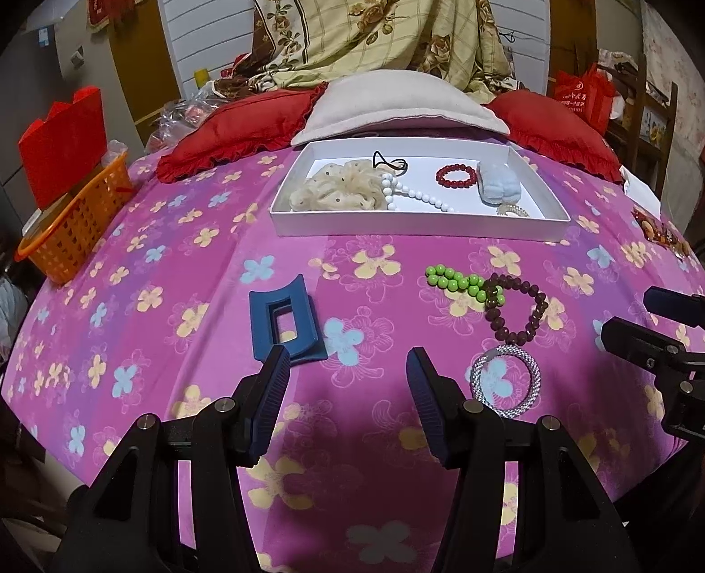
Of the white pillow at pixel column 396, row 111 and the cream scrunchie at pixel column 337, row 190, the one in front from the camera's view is the cream scrunchie.
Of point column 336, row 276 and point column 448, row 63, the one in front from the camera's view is point column 336, row 276.
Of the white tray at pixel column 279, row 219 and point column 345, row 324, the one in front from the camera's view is point column 345, row 324.
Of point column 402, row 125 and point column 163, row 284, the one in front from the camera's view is point column 163, row 284.
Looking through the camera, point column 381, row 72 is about 48.2cm away.
